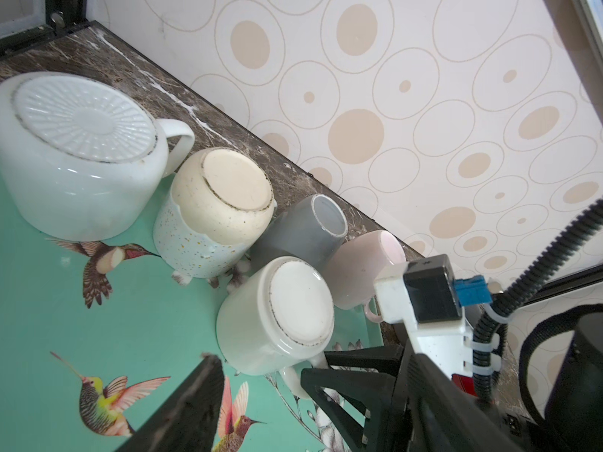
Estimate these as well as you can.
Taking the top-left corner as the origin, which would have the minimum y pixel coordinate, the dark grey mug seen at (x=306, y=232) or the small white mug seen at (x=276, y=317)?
The dark grey mug.

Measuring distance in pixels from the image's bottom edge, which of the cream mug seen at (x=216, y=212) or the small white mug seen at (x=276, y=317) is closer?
The small white mug.

